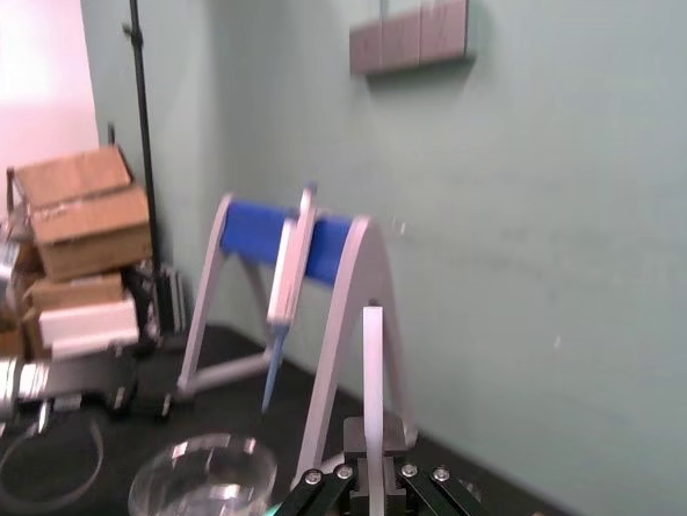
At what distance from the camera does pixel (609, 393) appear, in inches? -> Approximately 25.2 in
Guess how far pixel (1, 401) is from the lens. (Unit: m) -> Approximately 0.385 m
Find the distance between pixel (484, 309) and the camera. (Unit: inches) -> Approximately 30.5 in
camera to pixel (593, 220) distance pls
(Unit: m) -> Approximately 0.627 m
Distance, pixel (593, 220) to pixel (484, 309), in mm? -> Approximately 230 mm
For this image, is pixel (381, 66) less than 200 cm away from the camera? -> Yes
